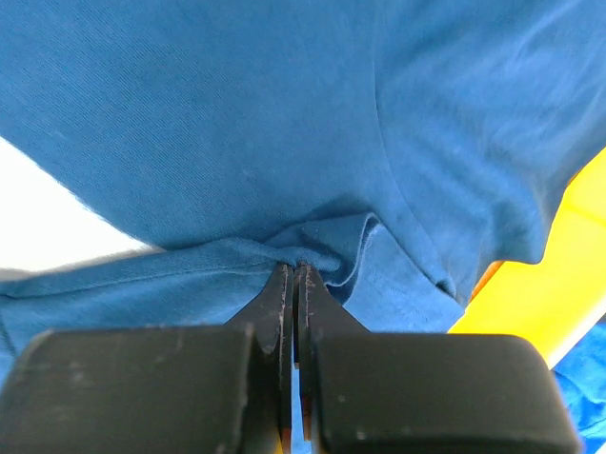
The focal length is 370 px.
**Question:** Say the depth of pixel [337, 13]. Give it in mm.
**Answer:** 125 millimeters

**Question:** Pick the farther one: pixel [43, 231] or pixel [477, 135].
**Answer:** pixel [477, 135]

**Question:** In this picture, how far from the camera is pixel [494, 209] (mm)?
**Answer:** 211 millimeters

**Question:** distance from pixel [353, 221] to pixel [337, 13] (mm)?
**Answer:** 80 millimeters

